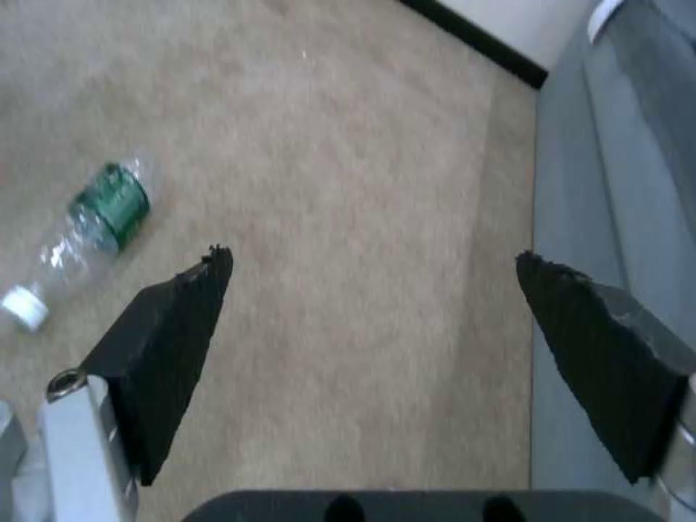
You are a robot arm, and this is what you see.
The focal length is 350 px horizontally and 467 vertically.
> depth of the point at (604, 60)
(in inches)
About 22.8 in.
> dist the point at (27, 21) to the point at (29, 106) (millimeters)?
I'd say 158 mm.
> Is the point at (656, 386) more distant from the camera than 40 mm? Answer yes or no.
yes
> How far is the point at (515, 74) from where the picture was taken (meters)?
Looks like 1.049 m.
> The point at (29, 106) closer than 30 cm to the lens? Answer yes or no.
no
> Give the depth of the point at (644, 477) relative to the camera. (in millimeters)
Roughly 79 mm from the viewpoint.
